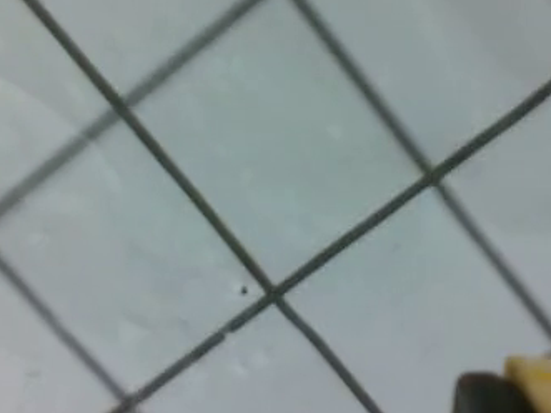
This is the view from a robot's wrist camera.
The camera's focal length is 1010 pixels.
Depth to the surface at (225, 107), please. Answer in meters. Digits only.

0.207

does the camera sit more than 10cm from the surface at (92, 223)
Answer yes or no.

yes

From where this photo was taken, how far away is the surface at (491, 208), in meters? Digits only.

0.214

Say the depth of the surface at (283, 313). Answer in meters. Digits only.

0.223

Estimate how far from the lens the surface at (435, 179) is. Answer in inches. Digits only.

8.3

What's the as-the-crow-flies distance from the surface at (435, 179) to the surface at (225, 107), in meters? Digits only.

0.046

